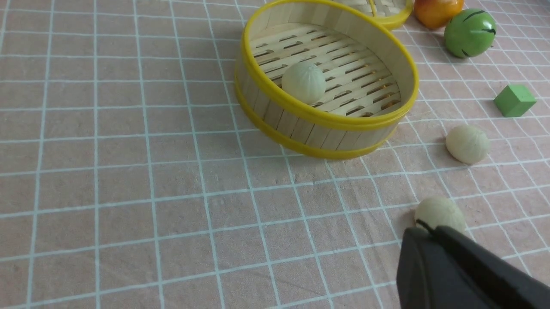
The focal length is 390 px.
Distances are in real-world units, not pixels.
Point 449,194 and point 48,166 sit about 442 millimeters from each other.
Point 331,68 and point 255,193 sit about 197 millimeters from each other.
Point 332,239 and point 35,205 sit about 273 millimeters from each other.
